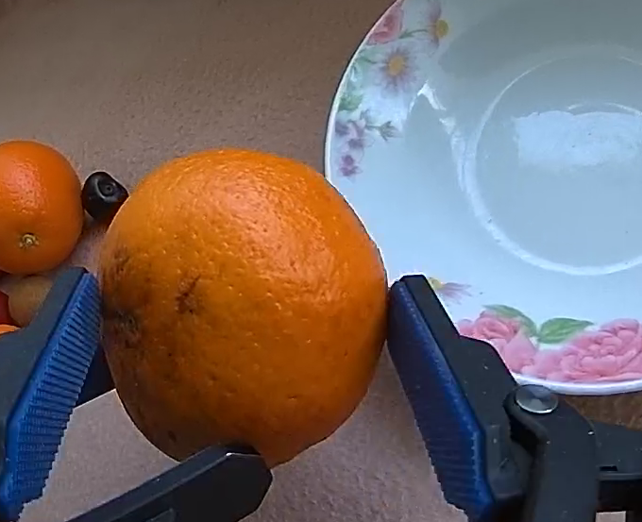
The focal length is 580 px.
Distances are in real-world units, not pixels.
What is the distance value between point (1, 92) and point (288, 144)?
0.883ft

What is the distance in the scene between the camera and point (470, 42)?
21.4 centimetres

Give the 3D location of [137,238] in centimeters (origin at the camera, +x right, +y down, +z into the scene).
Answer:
(-3.6, -0.4, 11.1)

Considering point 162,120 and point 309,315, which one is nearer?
point 309,315

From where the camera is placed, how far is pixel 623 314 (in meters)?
0.152

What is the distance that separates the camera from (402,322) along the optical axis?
10.9 centimetres

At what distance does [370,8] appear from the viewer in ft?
0.861

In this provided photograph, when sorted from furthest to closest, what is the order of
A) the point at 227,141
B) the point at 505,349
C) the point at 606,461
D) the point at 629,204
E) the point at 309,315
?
1. the point at 227,141
2. the point at 629,204
3. the point at 505,349
4. the point at 309,315
5. the point at 606,461

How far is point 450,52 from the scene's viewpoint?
0.214 metres

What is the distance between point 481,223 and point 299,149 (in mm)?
90

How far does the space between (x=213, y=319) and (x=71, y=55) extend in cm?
33.3

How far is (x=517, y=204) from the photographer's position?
0.193 meters

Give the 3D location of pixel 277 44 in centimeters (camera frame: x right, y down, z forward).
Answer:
(-2.1, -10.8, 27.8)

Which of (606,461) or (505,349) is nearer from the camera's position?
(606,461)

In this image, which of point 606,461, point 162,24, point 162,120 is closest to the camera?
point 606,461

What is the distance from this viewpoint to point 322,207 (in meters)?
0.115

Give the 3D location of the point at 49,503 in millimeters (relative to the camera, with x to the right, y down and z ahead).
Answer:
(-106, 107, 210)

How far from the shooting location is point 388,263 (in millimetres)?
177

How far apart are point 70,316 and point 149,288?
0.016 m

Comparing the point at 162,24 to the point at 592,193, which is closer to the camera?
the point at 592,193

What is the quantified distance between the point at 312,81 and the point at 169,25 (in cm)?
12.3

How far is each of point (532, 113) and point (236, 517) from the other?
16.9 centimetres

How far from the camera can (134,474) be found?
20.4 cm
